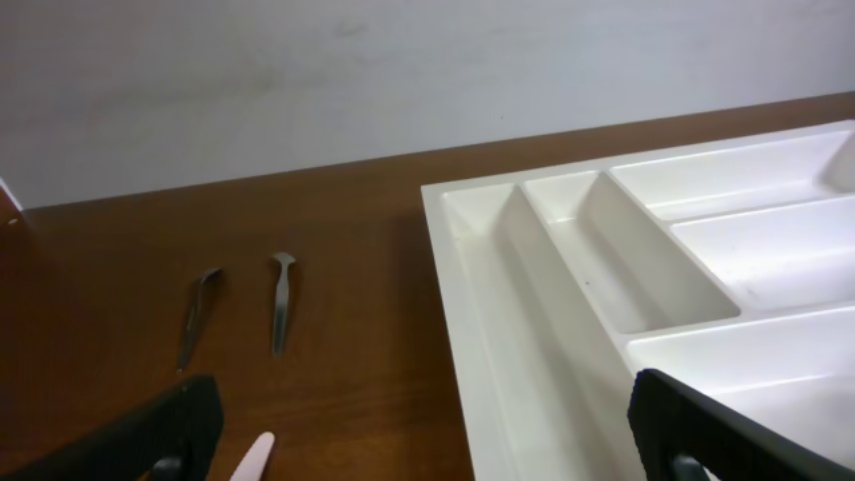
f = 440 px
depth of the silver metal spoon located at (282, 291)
38.6 centimetres
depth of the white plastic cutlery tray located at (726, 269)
34.9 centimetres
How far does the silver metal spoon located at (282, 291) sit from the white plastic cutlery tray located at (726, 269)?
37.4 centimetres
